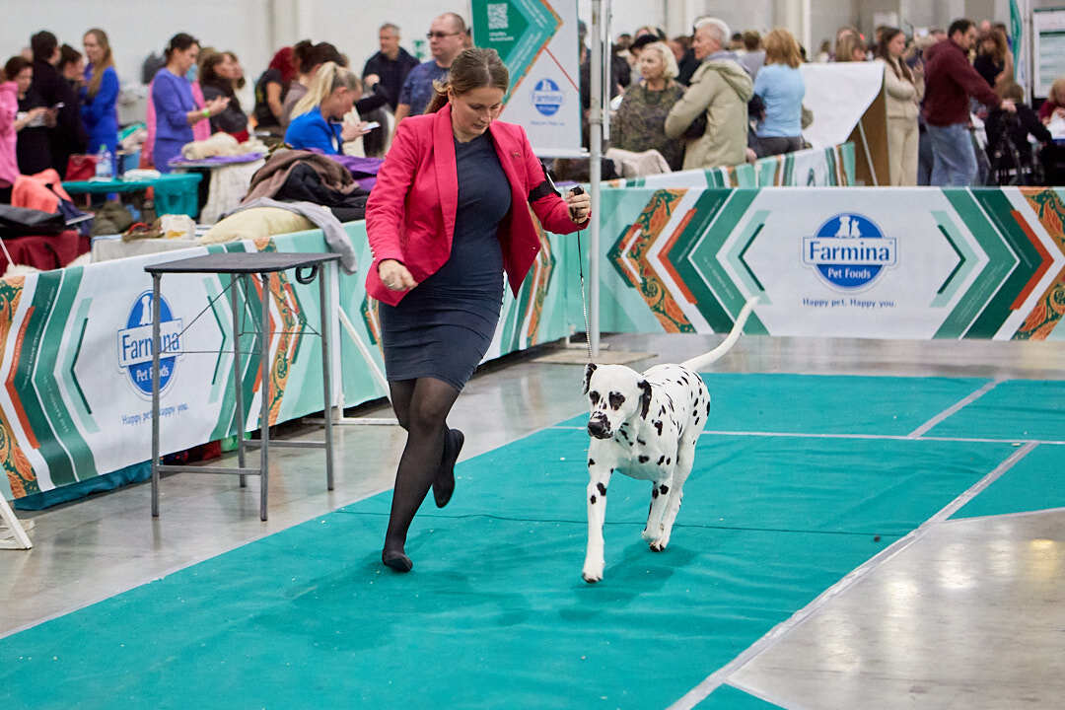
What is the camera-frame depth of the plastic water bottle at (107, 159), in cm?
1230.5
